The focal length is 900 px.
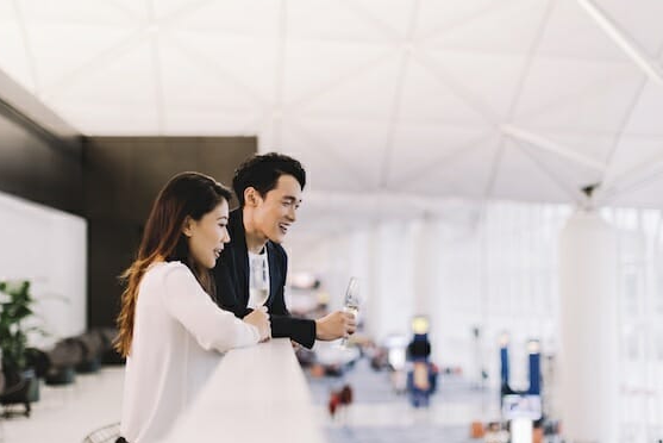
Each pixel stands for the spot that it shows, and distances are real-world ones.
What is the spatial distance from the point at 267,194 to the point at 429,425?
3361 cm

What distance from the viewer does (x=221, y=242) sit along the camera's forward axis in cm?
397

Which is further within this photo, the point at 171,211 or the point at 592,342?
the point at 592,342

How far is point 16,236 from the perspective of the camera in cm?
1852

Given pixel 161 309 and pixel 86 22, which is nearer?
pixel 161 309

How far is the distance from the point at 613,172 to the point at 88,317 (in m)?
15.1

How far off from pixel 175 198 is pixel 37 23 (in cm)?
1913

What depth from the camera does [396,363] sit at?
175ft

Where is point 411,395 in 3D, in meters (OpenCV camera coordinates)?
(3.72, 8.13, 42.09)

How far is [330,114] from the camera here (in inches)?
1001

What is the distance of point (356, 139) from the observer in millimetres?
26631

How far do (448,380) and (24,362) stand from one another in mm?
39244

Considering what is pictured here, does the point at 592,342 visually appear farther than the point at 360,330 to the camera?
No

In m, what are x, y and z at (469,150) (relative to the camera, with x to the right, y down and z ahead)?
(4.10, -2.10, 26.92)

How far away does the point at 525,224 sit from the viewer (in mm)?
41367

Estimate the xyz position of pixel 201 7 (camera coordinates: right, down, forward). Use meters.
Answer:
(-3.10, -5.10, 21.53)

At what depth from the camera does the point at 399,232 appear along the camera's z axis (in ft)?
223

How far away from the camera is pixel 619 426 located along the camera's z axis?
29153 mm

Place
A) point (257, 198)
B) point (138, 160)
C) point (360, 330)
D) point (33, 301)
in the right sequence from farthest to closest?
point (360, 330) > point (138, 160) > point (33, 301) > point (257, 198)

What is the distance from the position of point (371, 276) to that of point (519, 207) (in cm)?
2570

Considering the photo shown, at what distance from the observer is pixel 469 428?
119 ft

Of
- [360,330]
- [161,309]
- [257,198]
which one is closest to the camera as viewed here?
[161,309]

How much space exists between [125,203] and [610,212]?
19.4 metres
